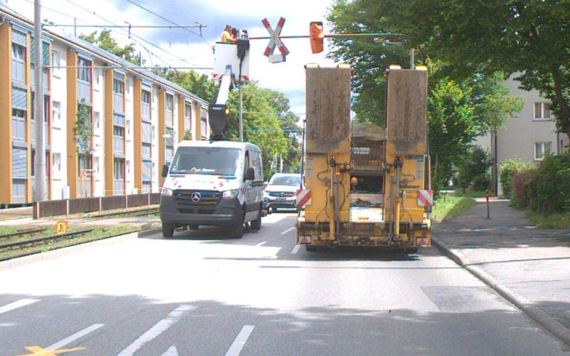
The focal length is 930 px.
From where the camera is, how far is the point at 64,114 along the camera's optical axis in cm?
5248

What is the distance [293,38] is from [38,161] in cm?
1408

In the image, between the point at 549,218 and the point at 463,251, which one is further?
the point at 549,218

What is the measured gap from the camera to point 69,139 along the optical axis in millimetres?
53173

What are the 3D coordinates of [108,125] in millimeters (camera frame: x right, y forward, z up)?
(-11066, 59825, 3134)

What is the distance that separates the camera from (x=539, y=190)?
95.4 feet

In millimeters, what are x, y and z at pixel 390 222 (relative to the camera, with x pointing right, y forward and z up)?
(1940, 16983, -784)

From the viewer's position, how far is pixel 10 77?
145ft

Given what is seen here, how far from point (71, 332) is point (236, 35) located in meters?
22.9

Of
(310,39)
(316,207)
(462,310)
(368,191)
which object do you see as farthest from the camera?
(310,39)

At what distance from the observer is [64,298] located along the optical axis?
11.9m

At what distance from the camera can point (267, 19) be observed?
31323 mm

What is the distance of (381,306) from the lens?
438 inches

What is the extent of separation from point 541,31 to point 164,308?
61.0 ft

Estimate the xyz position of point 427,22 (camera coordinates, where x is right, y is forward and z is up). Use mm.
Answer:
(3999, 25820, 4173)

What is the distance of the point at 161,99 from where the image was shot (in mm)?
73276

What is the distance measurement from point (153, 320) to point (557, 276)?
6.35 metres

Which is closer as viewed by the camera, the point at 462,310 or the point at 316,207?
the point at 462,310

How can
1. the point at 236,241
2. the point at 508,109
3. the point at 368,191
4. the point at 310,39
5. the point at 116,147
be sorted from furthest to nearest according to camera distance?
the point at 116,147
the point at 508,109
the point at 310,39
the point at 368,191
the point at 236,241

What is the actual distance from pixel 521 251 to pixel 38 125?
27046 mm

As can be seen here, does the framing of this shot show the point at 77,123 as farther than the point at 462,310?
Yes

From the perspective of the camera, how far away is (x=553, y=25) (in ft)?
75.3

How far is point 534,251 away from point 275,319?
839cm
